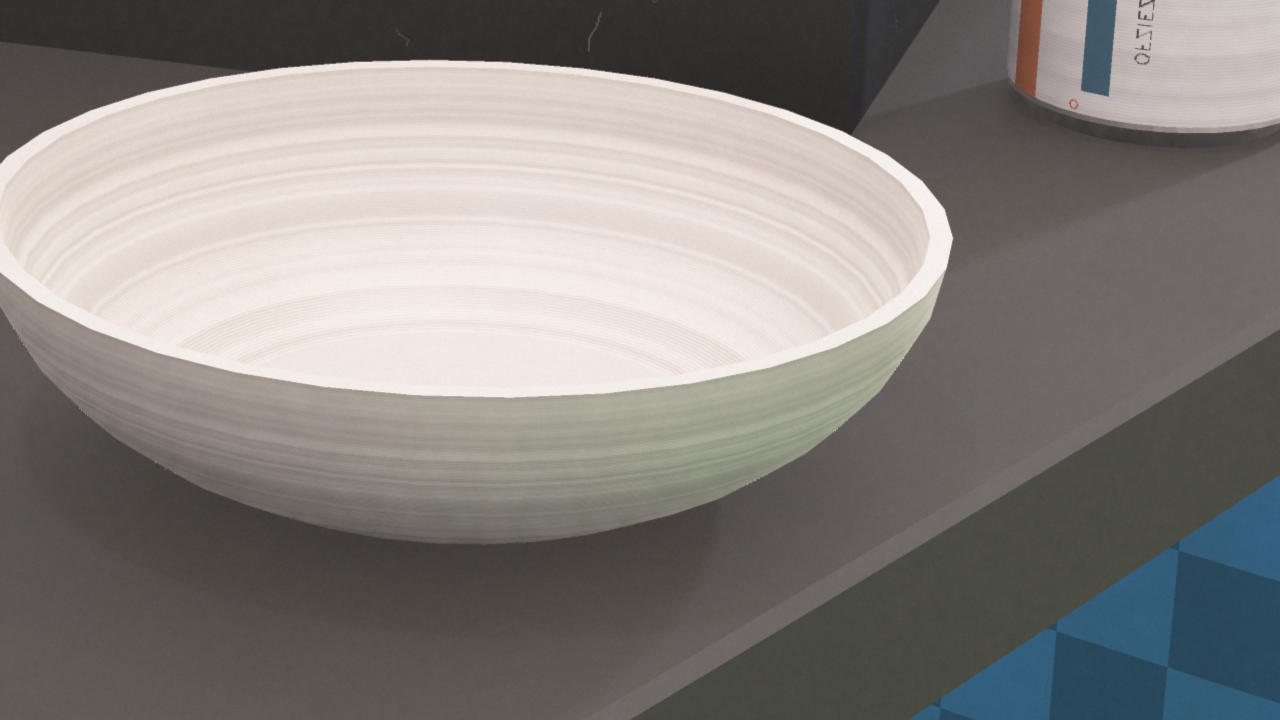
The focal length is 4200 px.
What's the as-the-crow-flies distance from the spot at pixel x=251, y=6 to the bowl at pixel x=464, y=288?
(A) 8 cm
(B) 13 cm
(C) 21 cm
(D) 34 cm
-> B
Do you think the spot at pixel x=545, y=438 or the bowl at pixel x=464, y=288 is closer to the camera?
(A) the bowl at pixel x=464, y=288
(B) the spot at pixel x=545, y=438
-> B
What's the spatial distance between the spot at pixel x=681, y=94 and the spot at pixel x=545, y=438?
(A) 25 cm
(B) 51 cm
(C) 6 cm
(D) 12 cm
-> D
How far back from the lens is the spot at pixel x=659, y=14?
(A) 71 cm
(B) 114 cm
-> A
